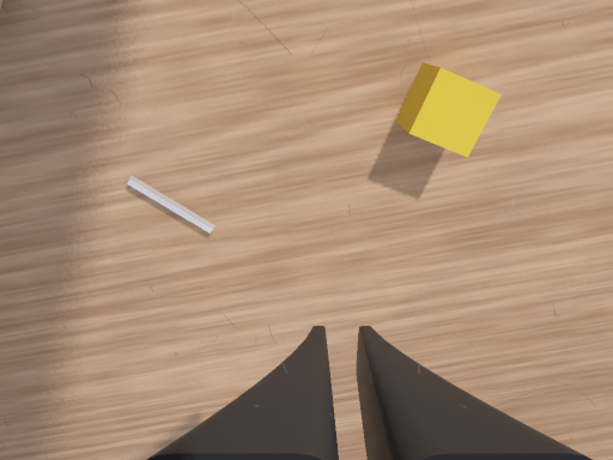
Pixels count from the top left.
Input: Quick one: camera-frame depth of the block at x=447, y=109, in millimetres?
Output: 174mm
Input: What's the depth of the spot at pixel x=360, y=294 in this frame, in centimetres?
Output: 23.0cm
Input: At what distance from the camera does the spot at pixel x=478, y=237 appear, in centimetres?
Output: 22.1cm
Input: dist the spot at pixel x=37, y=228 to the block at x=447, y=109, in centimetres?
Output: 17.4cm
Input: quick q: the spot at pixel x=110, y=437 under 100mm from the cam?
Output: No
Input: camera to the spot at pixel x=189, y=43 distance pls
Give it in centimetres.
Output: 18.6cm
